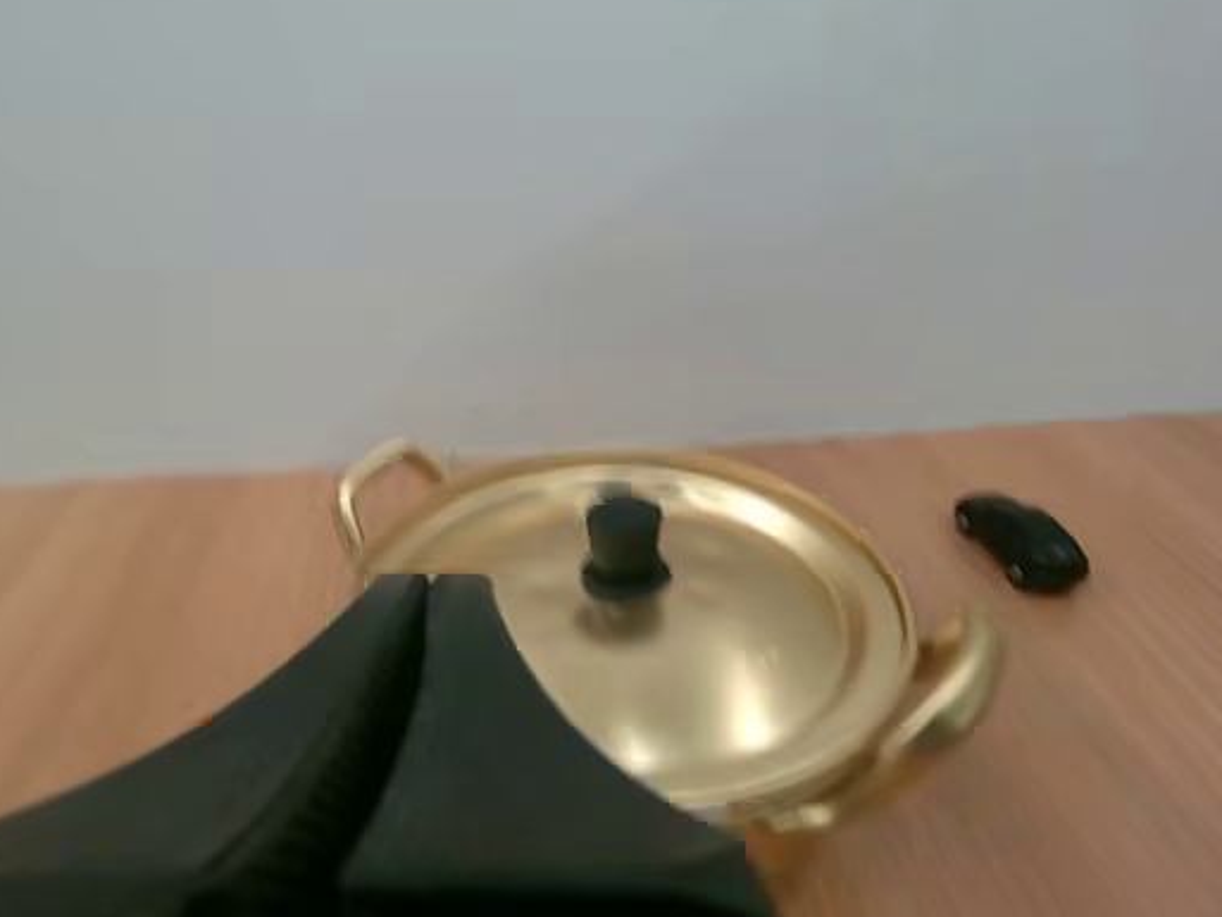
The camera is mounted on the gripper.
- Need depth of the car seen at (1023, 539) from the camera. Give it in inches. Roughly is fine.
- roughly 16 inches
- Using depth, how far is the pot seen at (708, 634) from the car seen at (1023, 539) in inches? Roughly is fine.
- roughly 8 inches
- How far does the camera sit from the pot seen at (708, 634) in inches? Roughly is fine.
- roughly 10 inches
